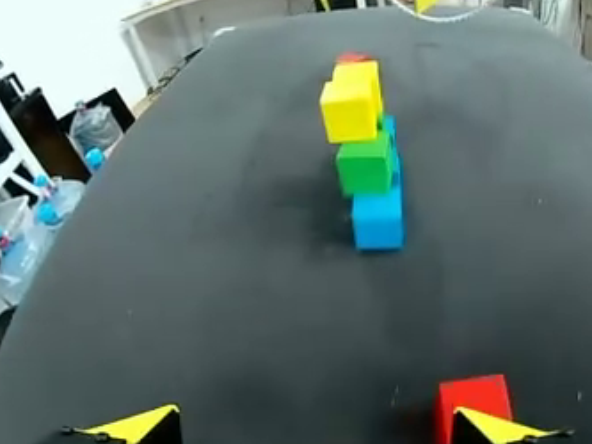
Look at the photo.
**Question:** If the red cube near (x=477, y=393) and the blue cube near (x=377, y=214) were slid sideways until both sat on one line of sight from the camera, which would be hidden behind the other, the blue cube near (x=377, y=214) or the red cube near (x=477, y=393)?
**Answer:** the blue cube

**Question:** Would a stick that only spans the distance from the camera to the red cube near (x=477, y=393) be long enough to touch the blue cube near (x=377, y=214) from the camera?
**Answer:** no

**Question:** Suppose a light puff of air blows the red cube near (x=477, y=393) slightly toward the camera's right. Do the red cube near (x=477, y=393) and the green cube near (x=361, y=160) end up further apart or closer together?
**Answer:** further apart

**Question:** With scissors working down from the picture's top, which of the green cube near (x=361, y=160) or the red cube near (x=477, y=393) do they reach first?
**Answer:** the green cube

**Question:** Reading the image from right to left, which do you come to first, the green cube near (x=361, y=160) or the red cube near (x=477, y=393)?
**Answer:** the red cube

